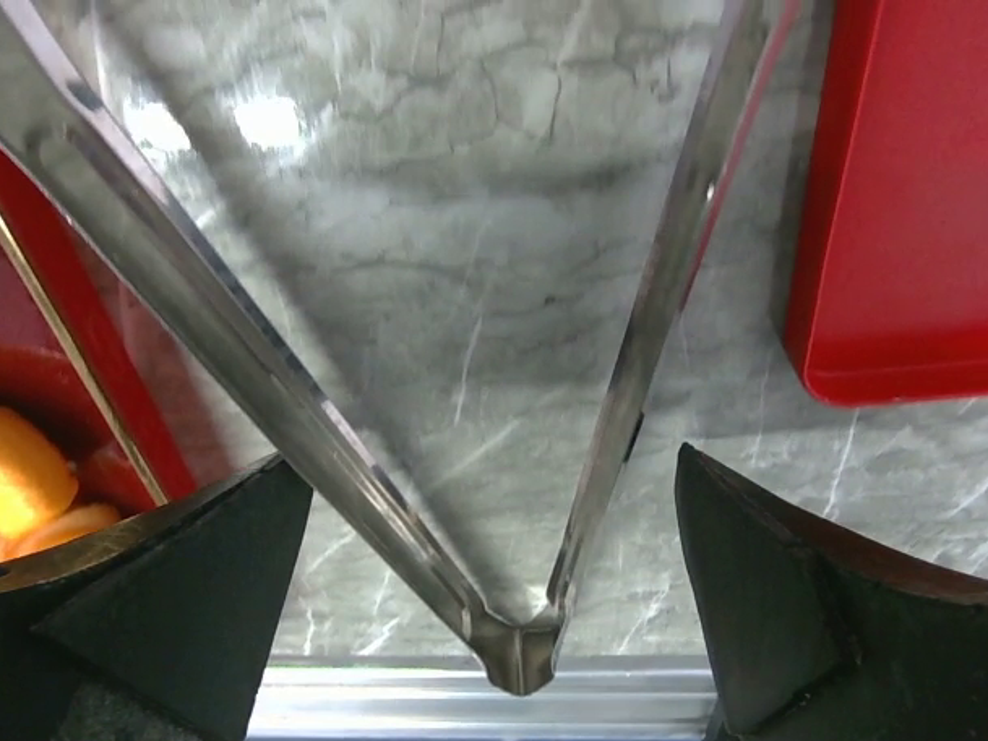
After a pan to centre the orange cookie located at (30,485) that goes twice as far as needed, on which side of centre does the orange cookie end up, left or right?
right
If you read the photo like a line of English text, does the orange cookie come before or after the middle?
before
